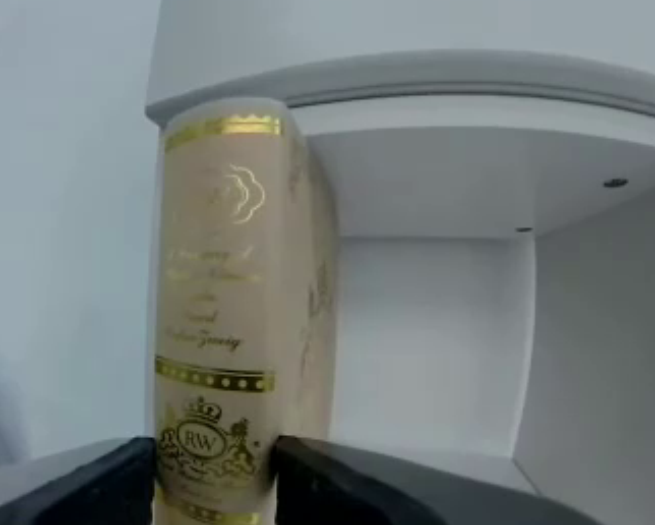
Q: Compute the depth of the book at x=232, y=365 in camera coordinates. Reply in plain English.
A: The camera sees the book at x=232, y=365 at a depth of 3.2 in.
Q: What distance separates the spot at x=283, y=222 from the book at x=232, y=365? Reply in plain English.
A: The real-world distance between the spot at x=283, y=222 and the book at x=232, y=365 is approximately 1.8 in.
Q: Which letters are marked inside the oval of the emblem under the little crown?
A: The letters RW are marked inside the oval.
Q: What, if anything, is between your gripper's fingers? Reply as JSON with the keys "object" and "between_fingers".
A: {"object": "cream book", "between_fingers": true}
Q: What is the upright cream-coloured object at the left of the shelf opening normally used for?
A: It looks like a book, which is normally used for reading.
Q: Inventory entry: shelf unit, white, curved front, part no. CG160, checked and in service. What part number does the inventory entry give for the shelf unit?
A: The part number given for the shelf unit is CG160.
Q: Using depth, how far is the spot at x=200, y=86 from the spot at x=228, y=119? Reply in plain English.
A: In the real scene, the spot at x=200, y=86 and the spot at x=228, y=119 are separated by 2.1 in, point to point.
